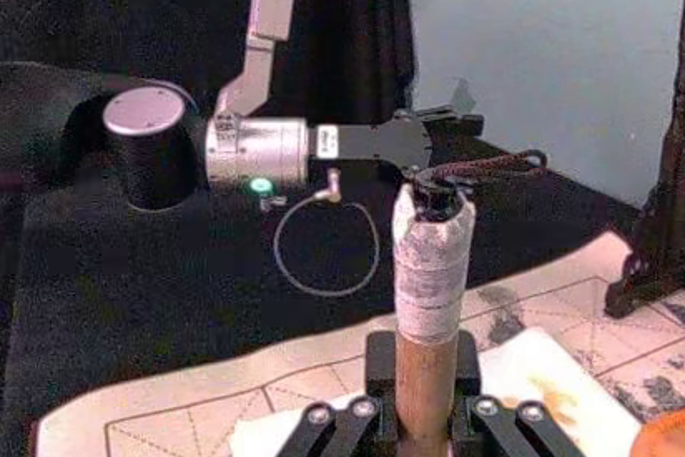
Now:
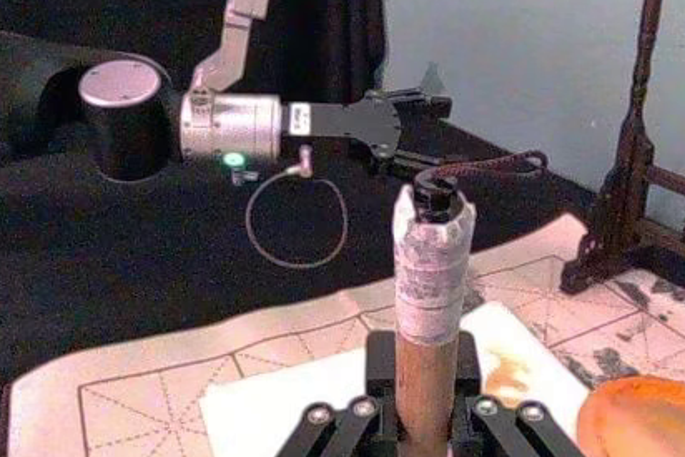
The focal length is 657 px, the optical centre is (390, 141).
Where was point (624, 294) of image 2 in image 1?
[673, 317]
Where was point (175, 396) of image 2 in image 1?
[203, 433]
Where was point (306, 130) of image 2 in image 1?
[334, 153]
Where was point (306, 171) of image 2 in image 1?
[335, 196]
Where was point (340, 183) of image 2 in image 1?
[370, 207]
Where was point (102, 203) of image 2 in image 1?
[132, 230]
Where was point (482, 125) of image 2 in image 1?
[517, 142]
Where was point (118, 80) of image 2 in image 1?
[143, 107]
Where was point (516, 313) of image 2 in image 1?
[558, 339]
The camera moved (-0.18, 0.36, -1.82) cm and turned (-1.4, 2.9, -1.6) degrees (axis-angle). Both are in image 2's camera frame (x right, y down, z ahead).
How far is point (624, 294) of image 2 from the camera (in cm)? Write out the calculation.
In image 1: (673, 317)
Lens distortion: small
With the camera's turn undone = (673, 317) rotated by (1.4, -2.9, 1.6) degrees = (628, 304)
Shift in y = 304 − 294 = 10 px
Pixels from centre = 304 − 141 = 163 px
Depth = (focal length × move down − pixels from centre × move ahead) ÷ shift = (657 × 0.36 − 163 × (-1.82)) ÷ 10 = (236.52 − (-296.66)) ÷ 10 = 533.18 ÷ 10 = 53.3 cm
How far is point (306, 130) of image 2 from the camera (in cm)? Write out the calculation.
In image 1: (334, 153)
Lens distortion: small
With the camera's turn undone = (334, 153) rotated by (1.4, -2.9, 1.6) degrees = (300, 135)
Shift in x = 300 − 306 = -6 px, too small to triangulate
Depth by eye ≈ 51.8 cm
